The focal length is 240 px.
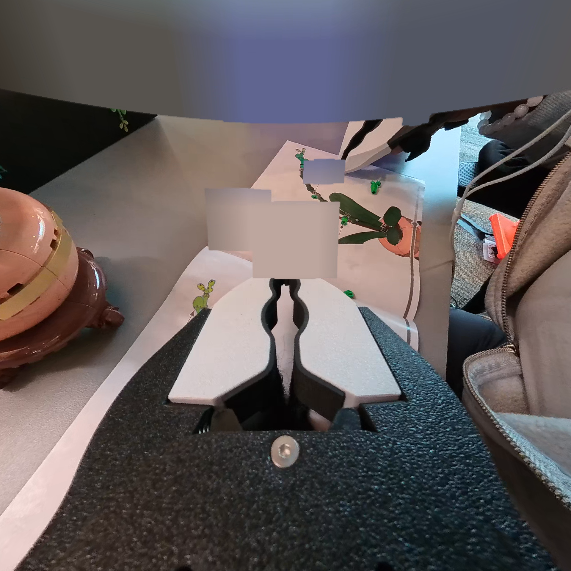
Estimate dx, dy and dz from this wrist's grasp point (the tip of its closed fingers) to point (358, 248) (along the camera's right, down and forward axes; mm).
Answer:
(66, -25, 74)

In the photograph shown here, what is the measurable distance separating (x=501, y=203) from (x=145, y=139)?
0.435m

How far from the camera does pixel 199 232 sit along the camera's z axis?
21.0 centimetres

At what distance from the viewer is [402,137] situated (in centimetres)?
22.5

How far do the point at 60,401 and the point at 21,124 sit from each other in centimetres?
22.0

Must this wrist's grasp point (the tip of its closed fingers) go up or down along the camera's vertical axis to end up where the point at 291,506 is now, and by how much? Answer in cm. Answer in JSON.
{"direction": "down", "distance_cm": 4.8}

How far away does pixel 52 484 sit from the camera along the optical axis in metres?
0.116

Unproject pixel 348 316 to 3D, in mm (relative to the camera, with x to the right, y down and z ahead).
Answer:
(24, 12, 91)

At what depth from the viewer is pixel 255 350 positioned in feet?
0.255

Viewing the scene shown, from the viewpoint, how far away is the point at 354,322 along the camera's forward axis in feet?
0.289

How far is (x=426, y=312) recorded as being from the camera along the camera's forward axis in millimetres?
189

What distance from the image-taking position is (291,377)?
152 millimetres

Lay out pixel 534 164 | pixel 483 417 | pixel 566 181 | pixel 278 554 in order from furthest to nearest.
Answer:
pixel 534 164
pixel 566 181
pixel 483 417
pixel 278 554

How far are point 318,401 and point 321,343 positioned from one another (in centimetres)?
1.8

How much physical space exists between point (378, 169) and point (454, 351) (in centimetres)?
24.0

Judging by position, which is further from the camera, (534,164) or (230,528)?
(534,164)

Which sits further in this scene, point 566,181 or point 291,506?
point 566,181

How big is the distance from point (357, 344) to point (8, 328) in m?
0.151

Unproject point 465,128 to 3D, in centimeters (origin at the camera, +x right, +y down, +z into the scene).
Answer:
(100.8, -87.8, 134.1)

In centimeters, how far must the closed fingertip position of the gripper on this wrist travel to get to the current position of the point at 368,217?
14.2

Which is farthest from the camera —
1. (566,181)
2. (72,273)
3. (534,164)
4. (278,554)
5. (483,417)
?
(534,164)

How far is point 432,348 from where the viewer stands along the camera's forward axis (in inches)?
6.80

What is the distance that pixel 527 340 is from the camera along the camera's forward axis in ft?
0.587

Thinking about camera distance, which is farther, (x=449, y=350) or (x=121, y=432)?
(x=449, y=350)

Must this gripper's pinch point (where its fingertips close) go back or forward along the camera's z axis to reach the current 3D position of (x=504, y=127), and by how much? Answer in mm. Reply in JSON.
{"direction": "forward", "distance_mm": 110}

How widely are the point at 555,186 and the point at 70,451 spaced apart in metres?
0.345

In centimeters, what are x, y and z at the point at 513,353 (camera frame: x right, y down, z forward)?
(18.7, 5.6, 19.6)
